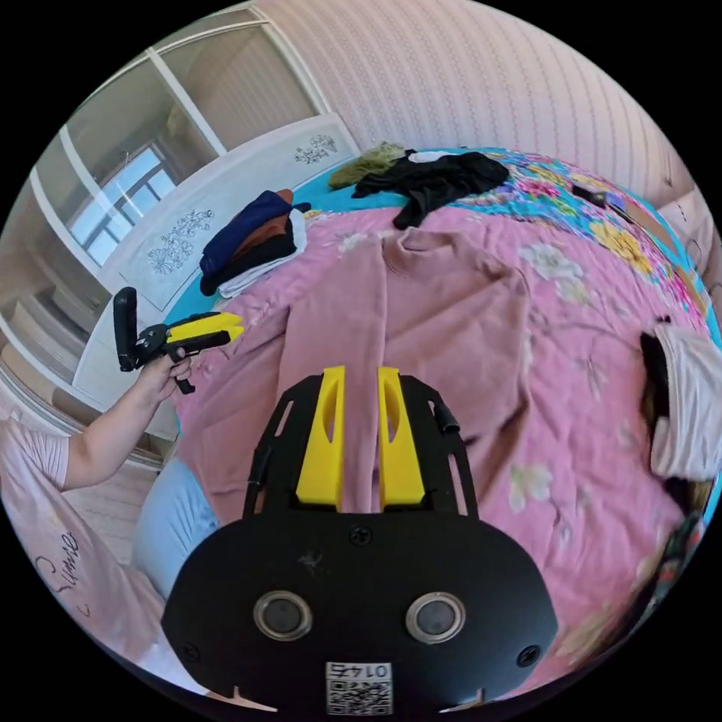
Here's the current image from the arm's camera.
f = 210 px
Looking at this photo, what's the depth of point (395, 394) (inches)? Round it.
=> Around 4 inches.
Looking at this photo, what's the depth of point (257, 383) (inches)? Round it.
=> Around 13 inches.
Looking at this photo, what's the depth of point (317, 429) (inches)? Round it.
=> Around 3 inches.
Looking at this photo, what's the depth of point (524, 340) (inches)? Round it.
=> Around 9 inches.
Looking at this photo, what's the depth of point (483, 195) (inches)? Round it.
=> Around 17 inches.
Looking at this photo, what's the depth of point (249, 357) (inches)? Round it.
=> Around 14 inches.
